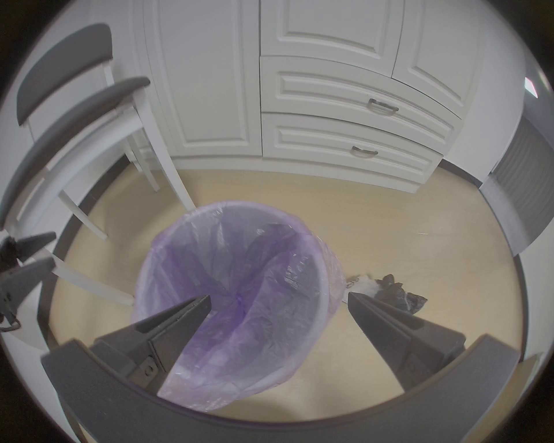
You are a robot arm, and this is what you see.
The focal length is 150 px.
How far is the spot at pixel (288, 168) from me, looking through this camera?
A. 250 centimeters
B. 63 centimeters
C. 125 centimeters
B

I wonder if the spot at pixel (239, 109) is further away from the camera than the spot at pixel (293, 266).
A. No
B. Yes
B

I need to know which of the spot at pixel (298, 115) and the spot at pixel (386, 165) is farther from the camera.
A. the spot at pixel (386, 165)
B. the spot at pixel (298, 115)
A

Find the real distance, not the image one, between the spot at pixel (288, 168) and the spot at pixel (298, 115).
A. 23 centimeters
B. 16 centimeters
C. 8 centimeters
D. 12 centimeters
A

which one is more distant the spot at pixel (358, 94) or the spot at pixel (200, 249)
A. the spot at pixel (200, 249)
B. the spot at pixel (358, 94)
B

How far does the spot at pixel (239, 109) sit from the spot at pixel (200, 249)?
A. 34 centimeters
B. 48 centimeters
B

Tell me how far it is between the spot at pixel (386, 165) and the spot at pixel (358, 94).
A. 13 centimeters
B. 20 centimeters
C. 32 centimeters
C

